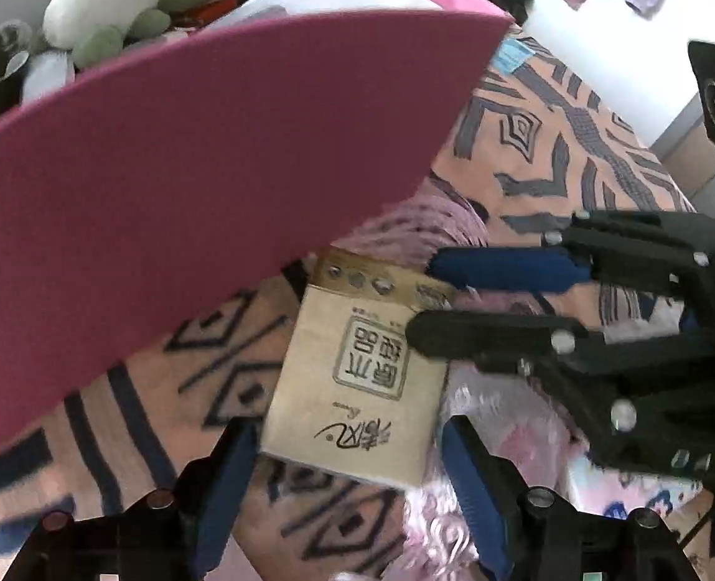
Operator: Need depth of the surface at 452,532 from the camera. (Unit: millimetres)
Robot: 108 mm
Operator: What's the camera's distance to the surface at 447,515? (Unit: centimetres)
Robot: 10.9 cm
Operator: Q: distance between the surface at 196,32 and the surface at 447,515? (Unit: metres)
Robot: 0.268 m
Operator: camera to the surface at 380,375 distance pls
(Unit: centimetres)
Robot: 11.8 cm
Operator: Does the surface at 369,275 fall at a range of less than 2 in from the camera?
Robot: Nope
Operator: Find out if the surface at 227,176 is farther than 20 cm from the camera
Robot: Nope
